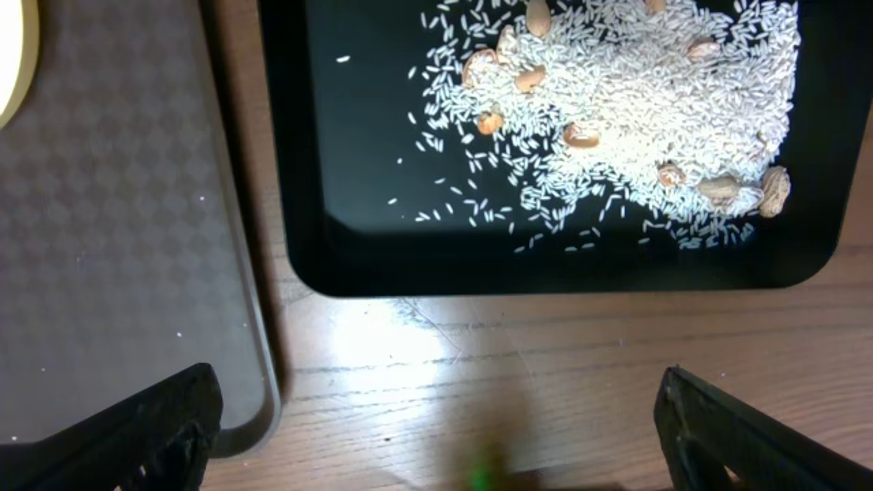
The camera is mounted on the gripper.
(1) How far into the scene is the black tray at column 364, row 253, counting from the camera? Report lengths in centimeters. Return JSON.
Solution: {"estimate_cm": 26.0}
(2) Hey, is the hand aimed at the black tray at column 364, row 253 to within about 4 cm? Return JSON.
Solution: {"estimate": false}
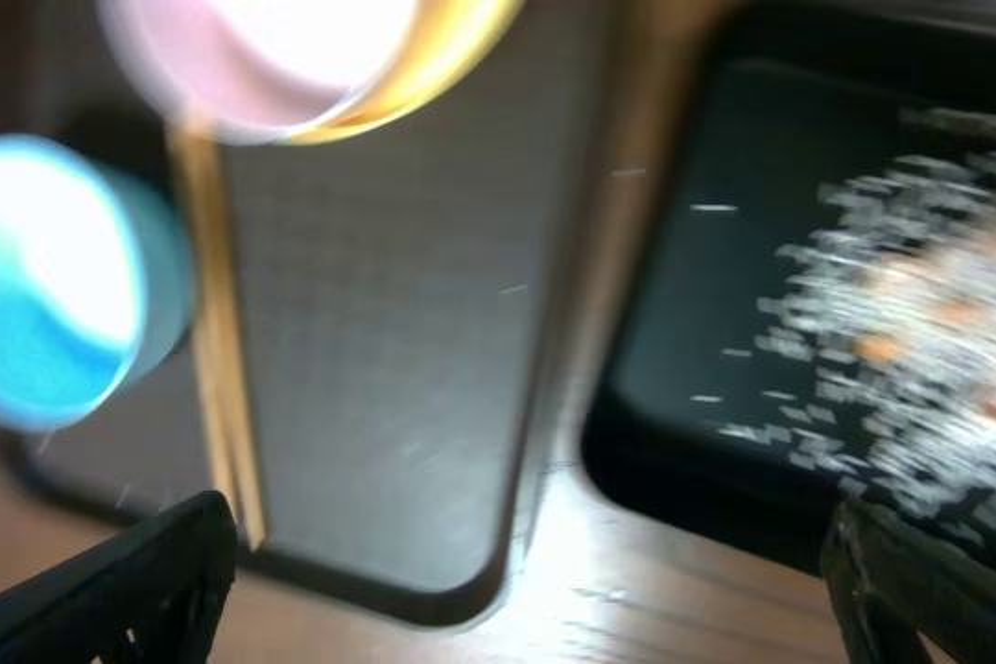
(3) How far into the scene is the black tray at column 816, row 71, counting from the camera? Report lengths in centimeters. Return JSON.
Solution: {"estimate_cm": 22.4}
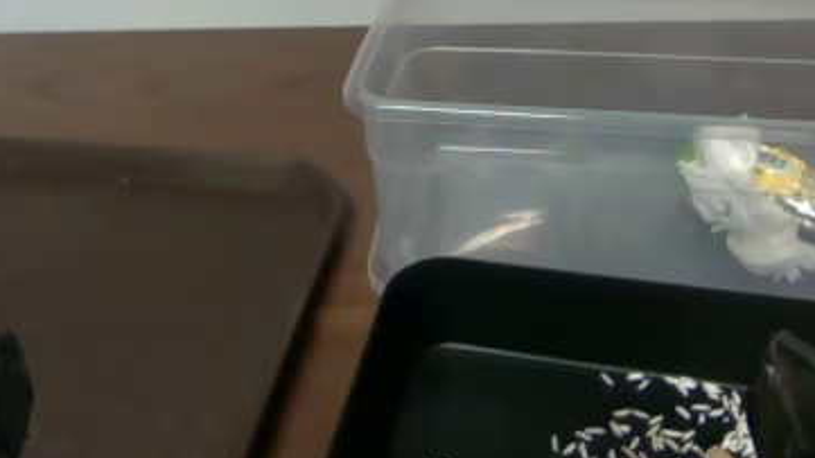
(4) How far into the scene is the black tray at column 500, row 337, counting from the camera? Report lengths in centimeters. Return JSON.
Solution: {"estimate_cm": 30.8}
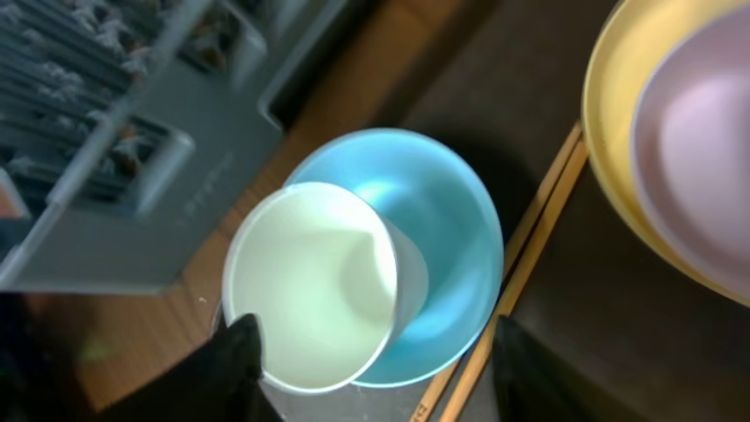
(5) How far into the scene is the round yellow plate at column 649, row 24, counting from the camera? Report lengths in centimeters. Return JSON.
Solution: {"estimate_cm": 18.6}
